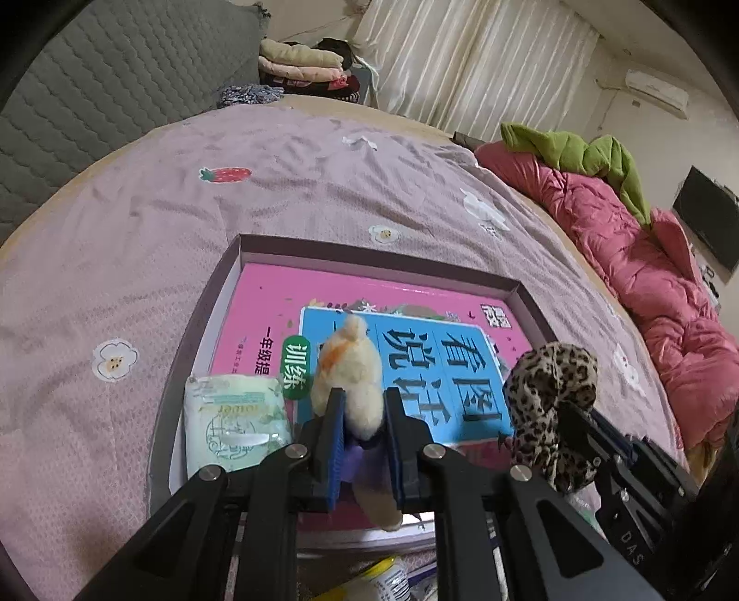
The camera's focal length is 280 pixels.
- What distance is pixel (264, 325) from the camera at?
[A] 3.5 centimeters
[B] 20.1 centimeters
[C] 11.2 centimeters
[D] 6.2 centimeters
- B
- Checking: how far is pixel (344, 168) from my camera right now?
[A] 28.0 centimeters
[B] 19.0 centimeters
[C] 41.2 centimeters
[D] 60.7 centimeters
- C
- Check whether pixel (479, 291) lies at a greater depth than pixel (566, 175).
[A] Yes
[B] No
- B
